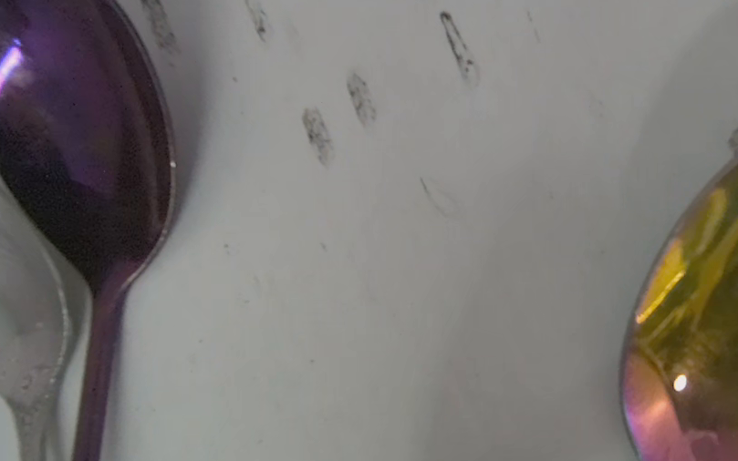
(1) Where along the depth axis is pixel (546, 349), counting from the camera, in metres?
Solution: I'd say 0.108 metres.
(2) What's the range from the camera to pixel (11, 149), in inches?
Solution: Around 4.9 inches.
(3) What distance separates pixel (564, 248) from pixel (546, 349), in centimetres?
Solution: About 1.8 centimetres.
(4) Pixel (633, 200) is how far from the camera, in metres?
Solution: Estimated at 0.104 metres.
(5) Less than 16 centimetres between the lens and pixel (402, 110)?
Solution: yep
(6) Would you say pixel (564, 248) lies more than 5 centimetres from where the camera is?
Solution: yep
